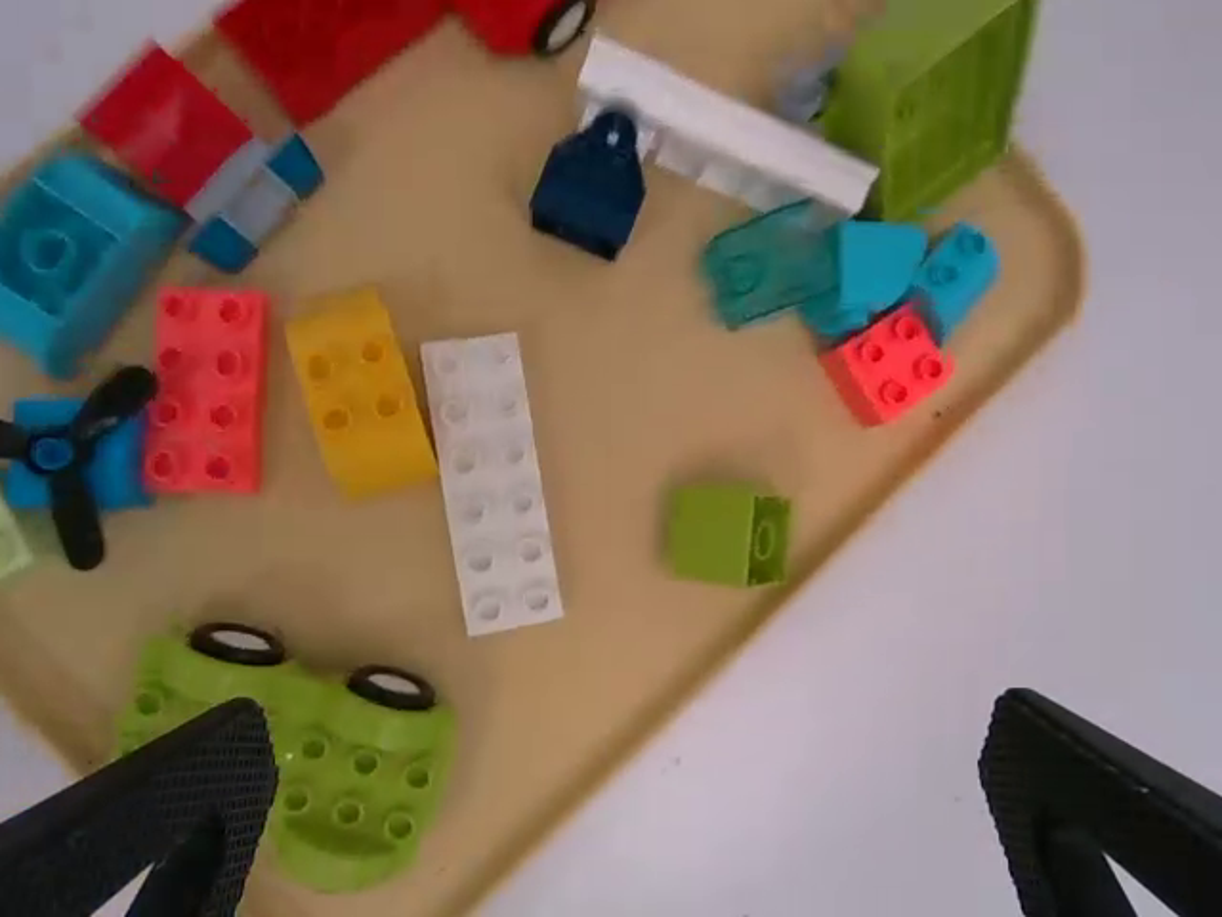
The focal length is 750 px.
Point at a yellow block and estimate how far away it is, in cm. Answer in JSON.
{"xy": [346, 352], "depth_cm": 23.7}
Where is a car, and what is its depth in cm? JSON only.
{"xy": [363, 740], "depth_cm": 22.5}
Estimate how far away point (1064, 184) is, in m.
0.305
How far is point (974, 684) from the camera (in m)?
0.292
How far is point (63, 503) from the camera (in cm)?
21.9
